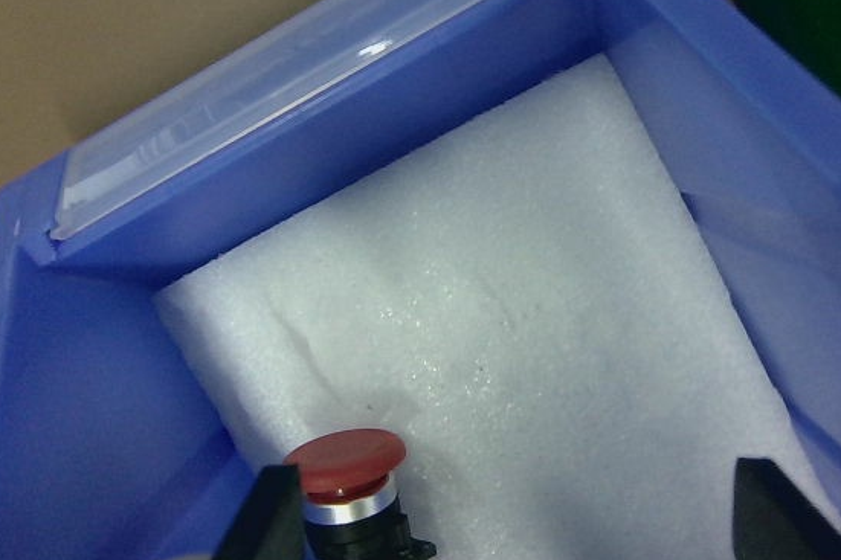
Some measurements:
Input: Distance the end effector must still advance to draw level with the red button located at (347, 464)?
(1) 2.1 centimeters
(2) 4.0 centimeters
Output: 2
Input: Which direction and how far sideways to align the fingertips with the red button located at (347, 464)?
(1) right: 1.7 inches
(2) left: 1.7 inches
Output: 2
